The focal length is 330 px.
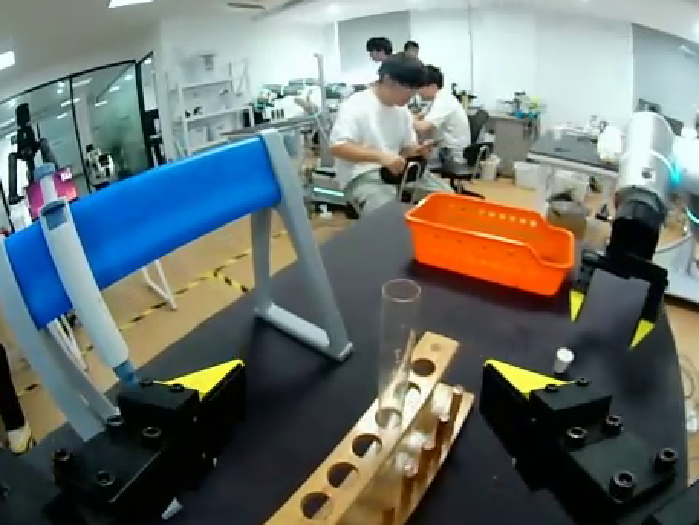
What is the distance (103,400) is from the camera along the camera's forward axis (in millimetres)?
273

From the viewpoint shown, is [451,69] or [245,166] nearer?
[245,166]

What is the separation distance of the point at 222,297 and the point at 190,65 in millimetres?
3903

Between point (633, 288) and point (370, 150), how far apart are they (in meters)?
1.216

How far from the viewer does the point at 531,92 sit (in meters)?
3.840

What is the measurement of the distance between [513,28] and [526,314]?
5.183 m

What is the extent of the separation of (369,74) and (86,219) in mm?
6291

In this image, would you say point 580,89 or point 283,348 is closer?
point 283,348

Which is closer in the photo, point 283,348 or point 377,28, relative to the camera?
point 283,348

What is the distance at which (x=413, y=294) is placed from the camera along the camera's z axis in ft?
0.552

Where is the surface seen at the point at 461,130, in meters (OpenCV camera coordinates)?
(0.859, -1.010, 2.254)

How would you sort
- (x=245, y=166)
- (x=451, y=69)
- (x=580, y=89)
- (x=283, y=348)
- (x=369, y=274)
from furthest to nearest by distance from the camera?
(x=451, y=69) > (x=580, y=89) > (x=369, y=274) > (x=283, y=348) > (x=245, y=166)

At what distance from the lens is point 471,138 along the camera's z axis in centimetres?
238.2

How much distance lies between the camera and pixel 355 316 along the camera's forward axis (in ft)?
1.539

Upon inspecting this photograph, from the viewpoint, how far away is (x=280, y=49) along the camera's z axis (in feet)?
15.674

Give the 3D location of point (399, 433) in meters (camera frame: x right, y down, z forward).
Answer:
(0.036, 0.128, 0.216)

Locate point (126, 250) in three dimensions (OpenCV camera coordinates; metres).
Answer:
(-0.171, -0.007, 0.206)

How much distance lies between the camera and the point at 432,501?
0.228m

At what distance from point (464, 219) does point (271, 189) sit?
43.9 centimetres

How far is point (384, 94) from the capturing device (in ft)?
4.391

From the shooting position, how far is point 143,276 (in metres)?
2.112

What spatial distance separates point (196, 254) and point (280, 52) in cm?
437.8

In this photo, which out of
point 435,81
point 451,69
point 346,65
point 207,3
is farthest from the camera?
point 346,65
